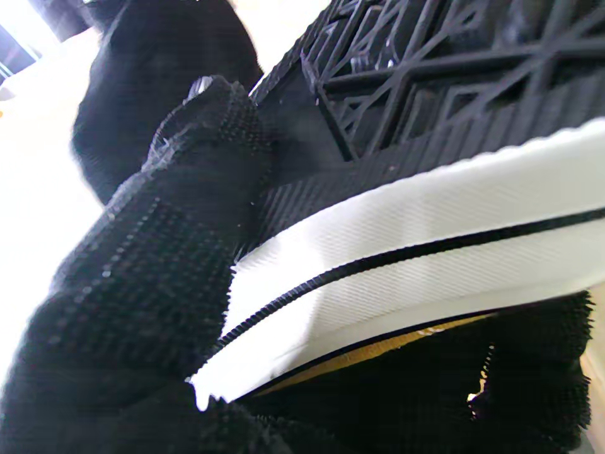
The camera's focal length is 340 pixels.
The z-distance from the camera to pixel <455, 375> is 101 mm.
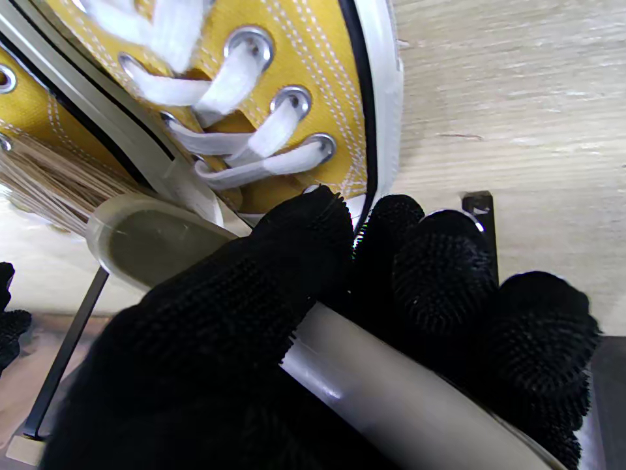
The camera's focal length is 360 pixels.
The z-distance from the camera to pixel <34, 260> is 419 mm.
